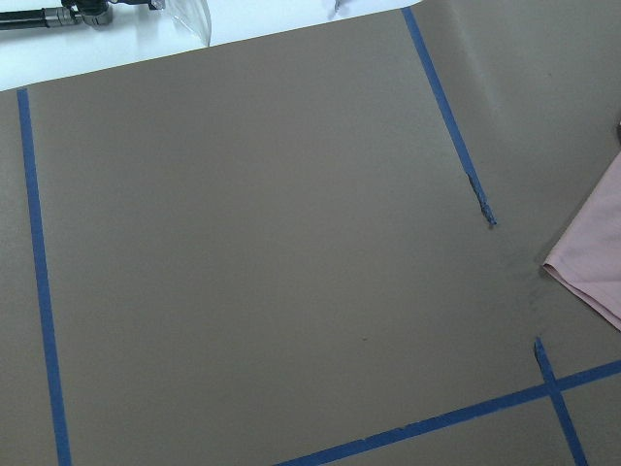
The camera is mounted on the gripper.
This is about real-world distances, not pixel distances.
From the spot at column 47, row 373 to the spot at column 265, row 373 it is 7.2 in.
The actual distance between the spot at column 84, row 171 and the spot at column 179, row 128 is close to 3.8 in.
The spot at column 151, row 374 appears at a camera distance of 14.9 in.
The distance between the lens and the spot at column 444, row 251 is 16.3 in.
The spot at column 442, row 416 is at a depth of 14.8 in.
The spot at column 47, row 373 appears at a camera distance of 14.8 in.
